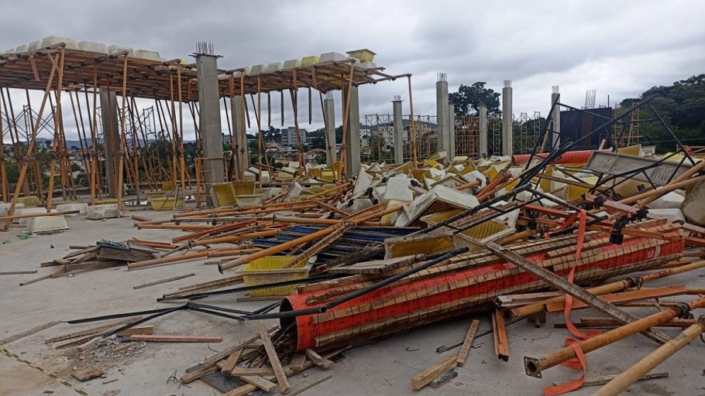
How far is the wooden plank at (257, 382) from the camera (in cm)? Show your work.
Edges: (241, 375), (273, 390)
Actual size: about 24.7 cm
Size in the image = sqrt((273 - 241)^2 + (390 - 375)^2) = 35 px
Focal length: about 470 px
Distance = focal length * actual size / size in the image = 470 * 24.7 / 35 = 331.7 cm
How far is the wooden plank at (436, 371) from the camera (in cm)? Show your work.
Edges: (411, 386), (457, 359)
Actual size: about 37.1 cm
Size in the image = sqrt((457 - 411)^2 + (386 - 359)^2) = 53 px
Distance = focal length * actual size / size in the image = 470 * 37.1 / 53 = 329.0 cm
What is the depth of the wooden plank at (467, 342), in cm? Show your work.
Edges: (477, 319), (458, 366)
Actual size: about 40.0 cm
Size in the image = sqrt((477 - 458)^2 + (366 - 319)^2) = 51 px
Distance = focal length * actual size / size in the image = 470 * 40.0 / 51 = 368.6 cm
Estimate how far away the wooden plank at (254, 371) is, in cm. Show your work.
Edges: (231, 371), (273, 372)
Actual size: about 30.1 cm
Size in the image = sqrt((273 - 231)^2 + (372 - 371)^2) = 42 px
Distance = focal length * actual size / size in the image = 470 * 30.1 / 42 = 336.8 cm
